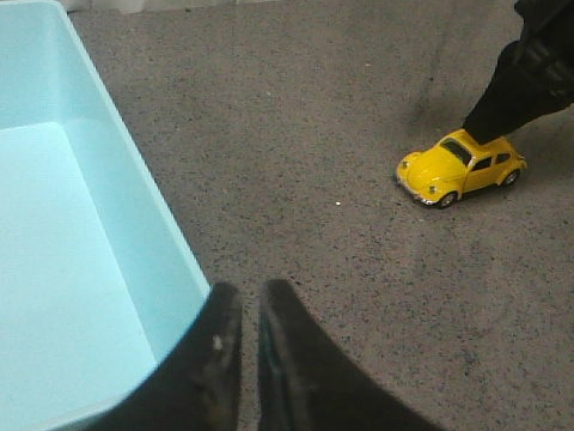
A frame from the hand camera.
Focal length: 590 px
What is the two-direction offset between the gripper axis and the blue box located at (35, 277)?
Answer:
It's 12.8 centimetres to the left and 10.8 centimetres down.
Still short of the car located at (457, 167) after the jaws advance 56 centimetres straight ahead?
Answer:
No.
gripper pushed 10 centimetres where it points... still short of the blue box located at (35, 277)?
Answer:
Yes.
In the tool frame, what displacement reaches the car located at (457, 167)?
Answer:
In gripper coordinates, the offset from the fingertips to the car located at (457, 167) is 16.3 centimetres to the right, 7.4 centimetres down and 32.6 centimetres forward.
